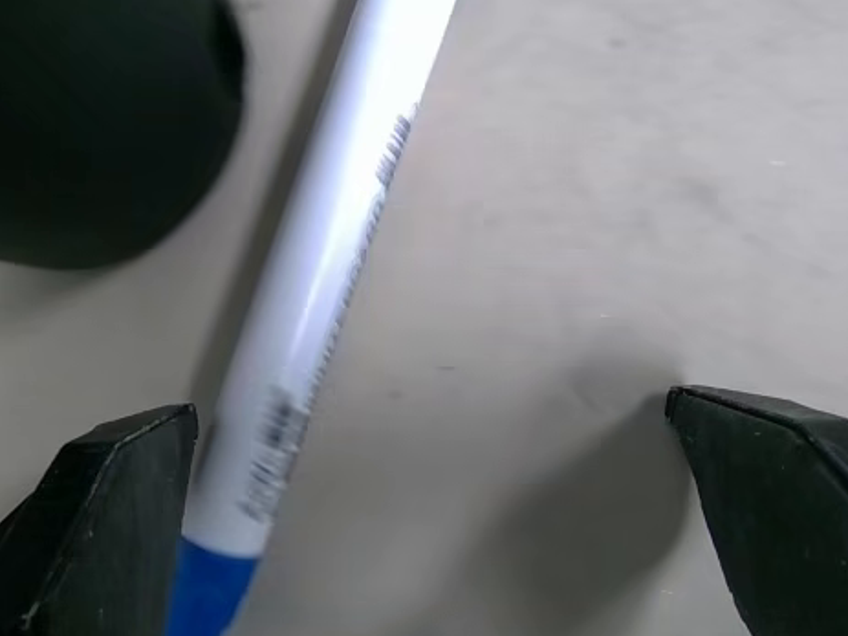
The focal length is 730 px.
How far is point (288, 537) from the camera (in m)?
0.110
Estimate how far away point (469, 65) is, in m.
0.110
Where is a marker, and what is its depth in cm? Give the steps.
Position in the image: (325, 307)
Endpoints: (245, 317), (331, 347)
Size in pixels = sqrt((331 - 245)^2 + (347 - 317)^2) = 91 px
Actual size: about 1.4 cm
Depth = focal length * actual size / size in pixels = 730 * 1.4 / 91 = 11.2 cm
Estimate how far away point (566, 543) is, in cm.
10.4
